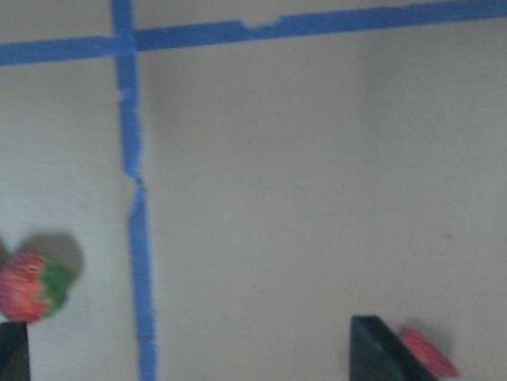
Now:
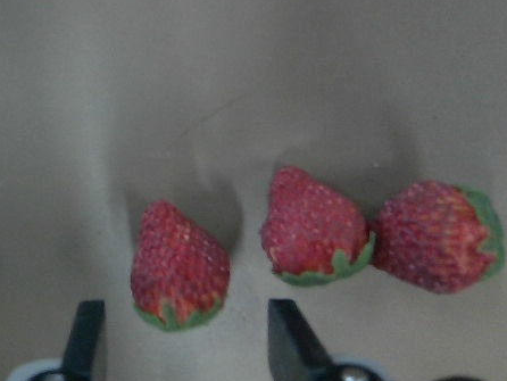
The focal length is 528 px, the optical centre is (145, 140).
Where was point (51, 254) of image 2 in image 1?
out of view
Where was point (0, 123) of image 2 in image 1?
out of view
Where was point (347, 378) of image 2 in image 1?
on the gripper
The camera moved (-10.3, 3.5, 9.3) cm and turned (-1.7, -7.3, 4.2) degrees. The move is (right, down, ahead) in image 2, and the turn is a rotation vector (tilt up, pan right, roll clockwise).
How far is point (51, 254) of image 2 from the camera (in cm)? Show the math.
Match in image 1: out of view, so can't triangulate
Depth by eye ≈ 18.4 cm
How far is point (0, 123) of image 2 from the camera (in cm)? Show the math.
Match in image 1: out of view, so can't triangulate
Depth by eye ≈ 17.7 cm
